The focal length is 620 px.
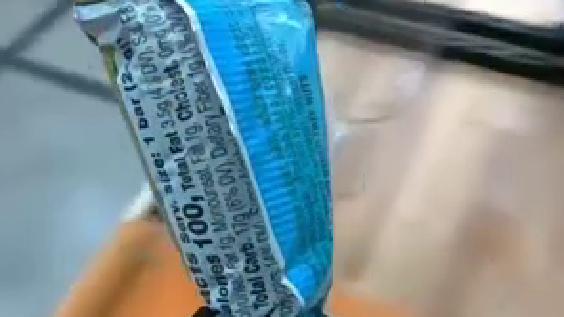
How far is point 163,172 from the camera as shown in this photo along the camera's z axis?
8.5 centimetres

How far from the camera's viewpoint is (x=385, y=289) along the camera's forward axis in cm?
54.7

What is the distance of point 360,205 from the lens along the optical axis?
0.614 metres

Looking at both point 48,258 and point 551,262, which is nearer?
point 551,262

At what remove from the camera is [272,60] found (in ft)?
0.296

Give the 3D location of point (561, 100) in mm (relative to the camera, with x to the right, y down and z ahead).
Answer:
(301, -61, 719)

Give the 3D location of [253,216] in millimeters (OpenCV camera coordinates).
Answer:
(-4, 8, 86)

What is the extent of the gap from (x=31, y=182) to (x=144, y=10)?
1.821 m

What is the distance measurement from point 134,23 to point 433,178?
0.580 m

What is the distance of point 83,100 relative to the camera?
79.32 inches

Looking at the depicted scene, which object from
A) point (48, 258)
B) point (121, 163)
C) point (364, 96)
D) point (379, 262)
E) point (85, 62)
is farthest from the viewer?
point (85, 62)

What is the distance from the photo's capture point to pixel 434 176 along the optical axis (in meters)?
0.640

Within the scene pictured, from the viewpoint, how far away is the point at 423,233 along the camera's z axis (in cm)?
59.0

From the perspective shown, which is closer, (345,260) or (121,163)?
(345,260)

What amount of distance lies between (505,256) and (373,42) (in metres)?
0.326

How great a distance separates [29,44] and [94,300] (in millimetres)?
1974

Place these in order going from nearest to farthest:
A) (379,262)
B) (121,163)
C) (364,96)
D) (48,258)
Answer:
1. (379,262)
2. (364,96)
3. (48,258)
4. (121,163)

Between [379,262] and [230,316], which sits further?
[379,262]

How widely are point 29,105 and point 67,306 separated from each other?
1.694 metres

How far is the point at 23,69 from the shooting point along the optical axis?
83.70 inches

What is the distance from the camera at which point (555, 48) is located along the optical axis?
2.504ft

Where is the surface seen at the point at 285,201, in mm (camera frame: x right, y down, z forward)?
(0, 6, 89)
